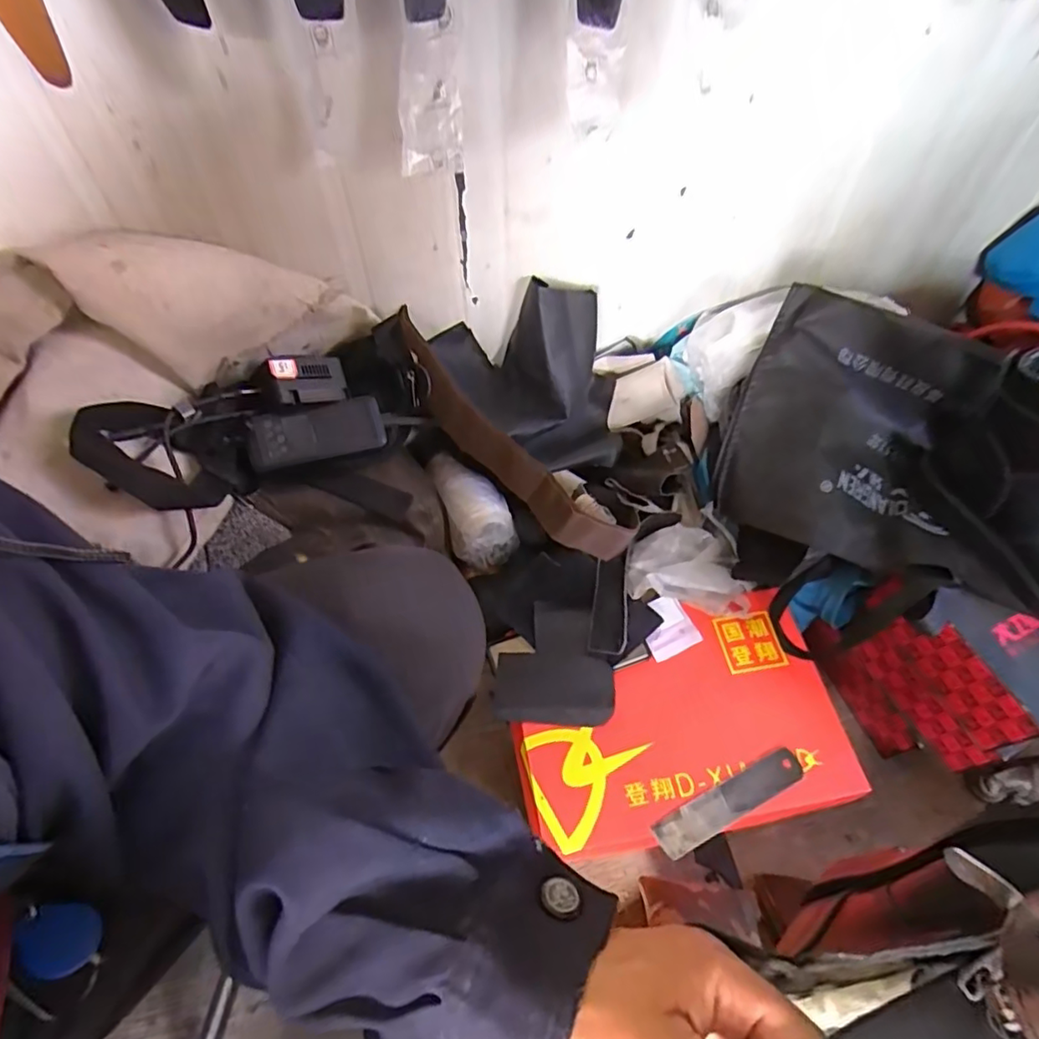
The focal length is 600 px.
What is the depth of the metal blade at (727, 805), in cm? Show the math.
Edges: (658, 846), (798, 760)
True size ≈ 15.5 cm
Size in the image = √((798 - 658)² + (846 - 760)²) = 164 px
Distance from the camera = focal length × true size / size in the image = 600 × 15.5 / 164 = 56.7 cm
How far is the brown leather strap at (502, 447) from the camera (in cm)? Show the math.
Edges: (395, 318), (628, 546)
True size ≈ 36.0 cm
Size in the image = √((628 - 395)² + (546 - 318)²) = 326 px
Distance from the camera = focal length × true size / size in the image = 600 × 36.0 / 326 = 66.3 cm
